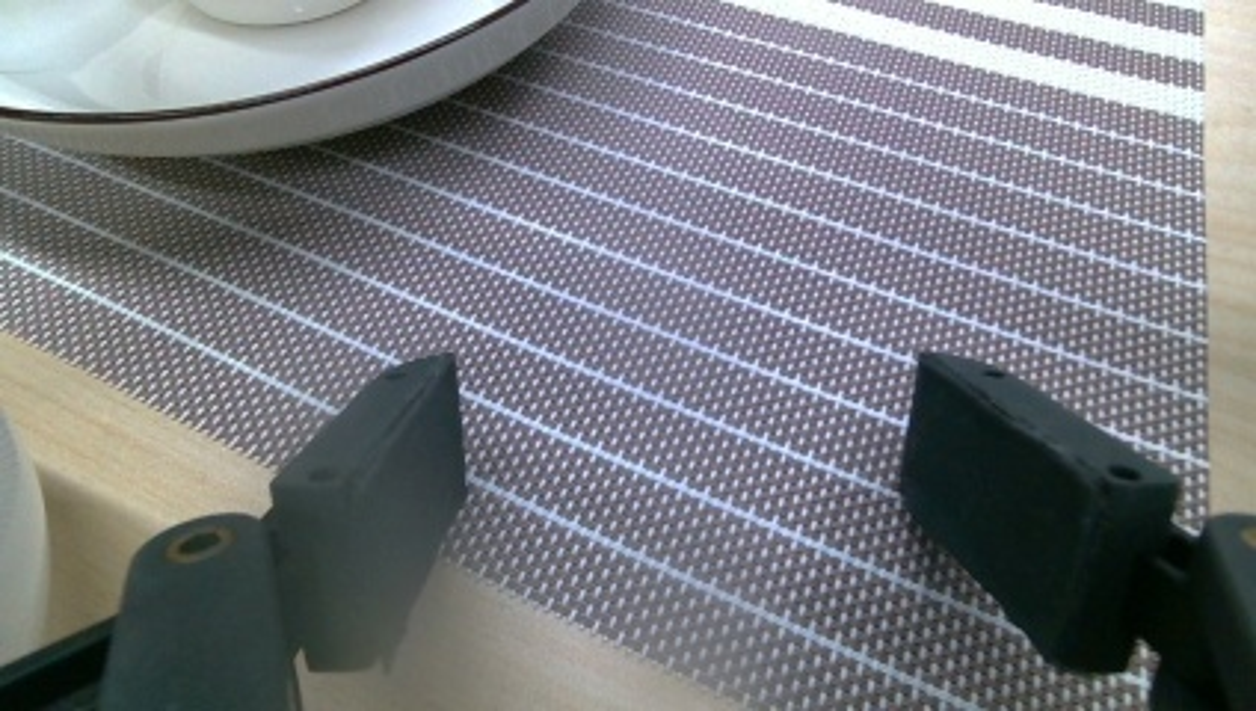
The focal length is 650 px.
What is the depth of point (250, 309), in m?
0.123
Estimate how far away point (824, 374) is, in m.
0.115
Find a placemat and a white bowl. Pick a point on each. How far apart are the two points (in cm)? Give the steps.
Placemat: at (756, 197), depth ~ 13.6 cm
White bowl: at (137, 78), depth ~ 14.6 cm
Difference in the image plane ~ 14.2 cm
Depth difference = 14.6 - 13.6 = 1.0 cm
Total distance = sqrt(difference in the image plane**2 + depth difference**2) = sqrt(14.2**2 + 1.0**2) = 14.2 cm
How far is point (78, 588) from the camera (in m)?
0.098
